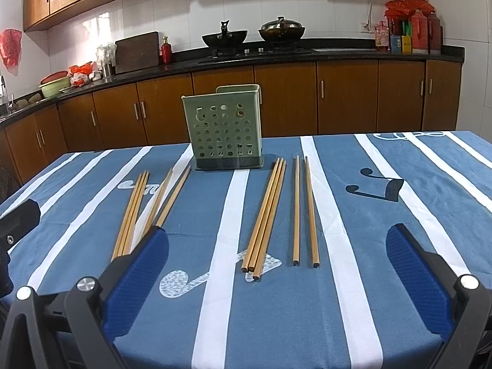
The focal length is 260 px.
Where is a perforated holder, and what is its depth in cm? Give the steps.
Position in the image: (224, 121)
Opposite edges: (188, 129), (260, 125)
Span in the image = √((260 - 188)² + (129 - 125)²) = 72 px
True span ≈ 13.0 cm
Depth = focal length × true span / span in the image = 260 × 13.0 / 72 = 46.9 cm
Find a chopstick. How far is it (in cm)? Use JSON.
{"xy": [309, 188], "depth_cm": 40.3}
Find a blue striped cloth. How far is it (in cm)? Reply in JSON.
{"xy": [300, 332], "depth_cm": 18.9}
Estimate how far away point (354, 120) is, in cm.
168.3
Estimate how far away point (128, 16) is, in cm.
173.7
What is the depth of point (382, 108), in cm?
165.9
